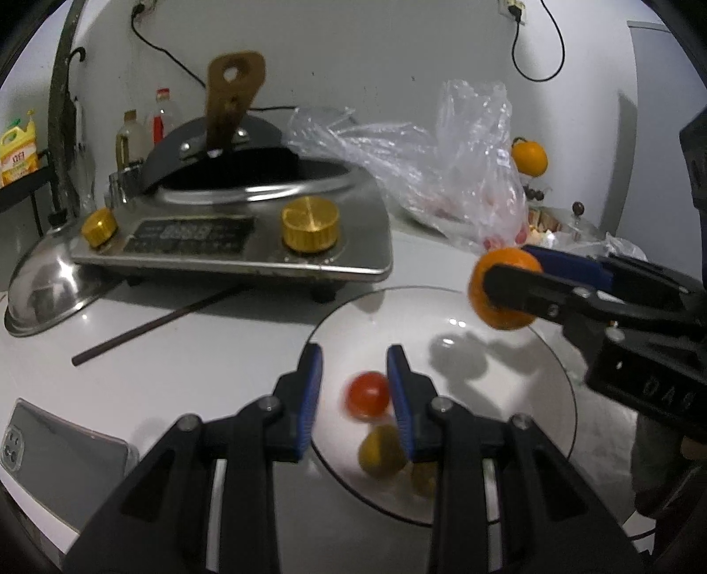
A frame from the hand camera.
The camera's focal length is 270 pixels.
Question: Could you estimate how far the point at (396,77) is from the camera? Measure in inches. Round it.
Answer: around 19 inches

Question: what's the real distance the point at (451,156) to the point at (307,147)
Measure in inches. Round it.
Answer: around 8 inches

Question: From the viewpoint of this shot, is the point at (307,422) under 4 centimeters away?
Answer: no

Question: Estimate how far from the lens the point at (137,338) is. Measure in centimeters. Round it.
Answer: around 17 centimeters

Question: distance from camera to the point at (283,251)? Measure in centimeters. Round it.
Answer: around 18 centimeters

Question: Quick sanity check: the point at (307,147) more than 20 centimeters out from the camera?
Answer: yes

